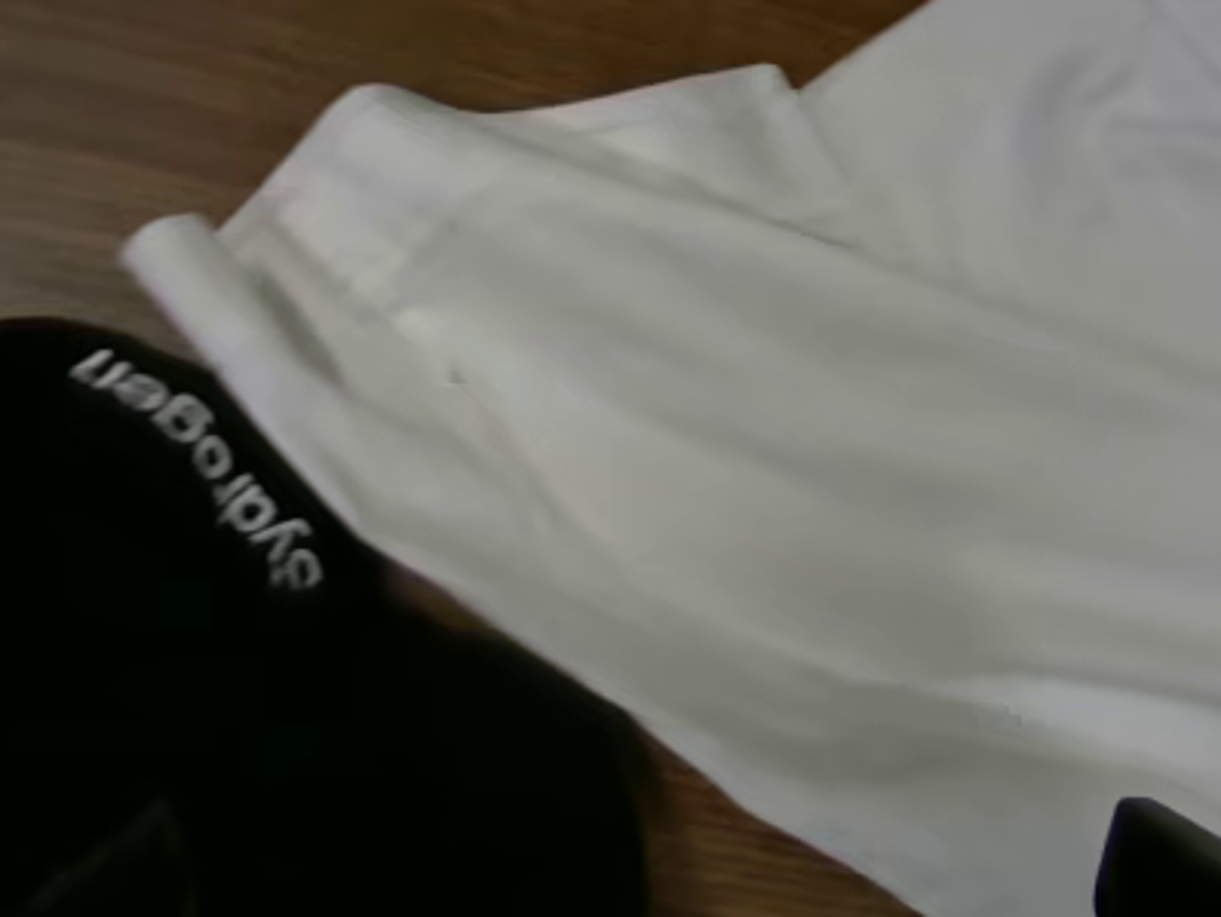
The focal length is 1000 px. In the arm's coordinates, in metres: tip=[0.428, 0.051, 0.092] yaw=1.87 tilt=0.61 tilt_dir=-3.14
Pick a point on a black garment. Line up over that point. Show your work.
Black garment: pixel (44, 627)
Going straight down, the gripper lands at: (544, 734)
Error right in the picture ≈ -0.088 m
Error up in the picture ≈ 0.019 m
Picture right, in the arm's axes = (cos(yaw), sin(yaw)) = (cos(1.87), sin(1.87)) = (-0.295, 0.956)
Picture up, in the arm's axes = (-sin(yaw), cos(yaw)) = (-0.956, -0.295)
Move = error right * picture right + error up * picture up = -0.088 * (-0.295, 0.956) + 0.019 * (-0.956, -0.295) = (0.008, -0.090) m
New position = tip + move = (0.428, 0.051) + (0.008, -0.090) = (0.436, -0.039) m
Length of the move = sqrt(0.008^2 + (-0.090)^2) = 0.090 m
Already lined up (within 0.02 m)? 0.090 >= 0.02, so no
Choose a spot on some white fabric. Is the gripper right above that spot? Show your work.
White fabric: pixel (992, 406)
Going straight down, the gripper lands at: (544, 734)
Error right in the picture ≈ 0.100 m
Error up in the picture ≈ 0.071 m
Picture right, in the arm's axes = (cos(yaw), sin(yaw)) = (cos(1.87), sin(1.87)) = (-0.295, 0.956)
Picture up, in the arm's axes = (-sin(yaw), cos(yaw)) = (-0.956, -0.295)
Move = error right * picture right + error up * picture up = 0.100 * (-0.295, 0.956) + 0.071 * (-0.956, -0.295) = (-0.097, 0.075) m
New position = tip + move = (0.428, 0.051) + (-0.097, 0.075) = (0.331, 0.126) m
Length of the move = sqrt((-0.097)^2 + 0.075^2) = 0.123 m
Lined up (within 0.02 m)? 0.123 >= 0.02, so no
